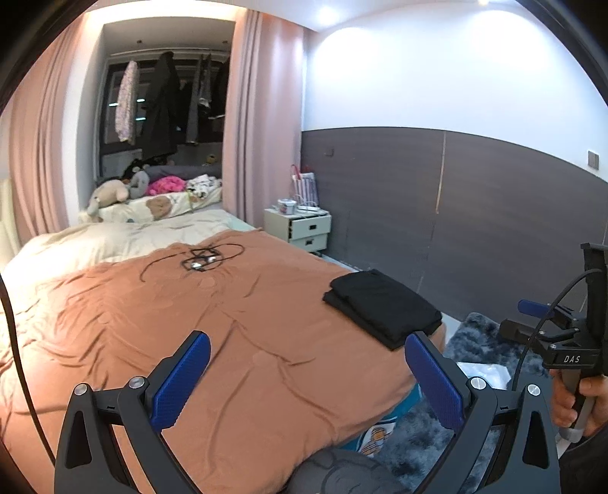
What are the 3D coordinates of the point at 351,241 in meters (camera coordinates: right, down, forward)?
(0.357, -0.166, 1.757)

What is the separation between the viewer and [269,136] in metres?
1.61

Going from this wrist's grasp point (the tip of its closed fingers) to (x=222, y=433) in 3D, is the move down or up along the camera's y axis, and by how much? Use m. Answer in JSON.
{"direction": "down", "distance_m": 0.242}

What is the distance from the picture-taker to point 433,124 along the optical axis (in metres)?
1.04

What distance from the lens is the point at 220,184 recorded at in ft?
5.73

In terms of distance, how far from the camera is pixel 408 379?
428 mm

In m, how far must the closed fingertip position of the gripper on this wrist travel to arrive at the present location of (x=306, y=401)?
0.34

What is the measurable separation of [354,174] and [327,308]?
123.1 centimetres

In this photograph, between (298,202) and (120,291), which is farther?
(298,202)

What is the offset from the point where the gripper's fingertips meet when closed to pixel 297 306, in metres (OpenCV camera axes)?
(-0.022, 0.089, 0.537)

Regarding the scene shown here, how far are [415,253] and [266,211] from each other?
1.15 meters

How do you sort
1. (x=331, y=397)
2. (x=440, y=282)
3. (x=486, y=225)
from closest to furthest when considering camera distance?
(x=331, y=397), (x=486, y=225), (x=440, y=282)

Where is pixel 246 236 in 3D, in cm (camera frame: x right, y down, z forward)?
(-29.2, -13.2, 113.0)

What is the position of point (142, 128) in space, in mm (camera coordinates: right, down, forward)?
(-1350, -1120, 1350)

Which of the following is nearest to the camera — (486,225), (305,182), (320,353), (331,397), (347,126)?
(331,397)

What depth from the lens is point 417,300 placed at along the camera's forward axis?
605 millimetres

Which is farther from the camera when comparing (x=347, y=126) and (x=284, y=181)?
(x=284, y=181)

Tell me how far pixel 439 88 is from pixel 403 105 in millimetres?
280

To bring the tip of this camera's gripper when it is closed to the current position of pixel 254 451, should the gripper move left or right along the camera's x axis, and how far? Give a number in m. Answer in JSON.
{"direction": "left", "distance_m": 0.078}

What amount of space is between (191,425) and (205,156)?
97.61 inches

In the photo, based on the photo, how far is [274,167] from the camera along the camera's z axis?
1.76m

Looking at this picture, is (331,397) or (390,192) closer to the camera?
(331,397)

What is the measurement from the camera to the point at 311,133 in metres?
1.78

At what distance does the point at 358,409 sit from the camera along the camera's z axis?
14.35 inches

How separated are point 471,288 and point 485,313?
18.2cm

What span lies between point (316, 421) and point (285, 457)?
9.0cm

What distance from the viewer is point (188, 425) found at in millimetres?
286
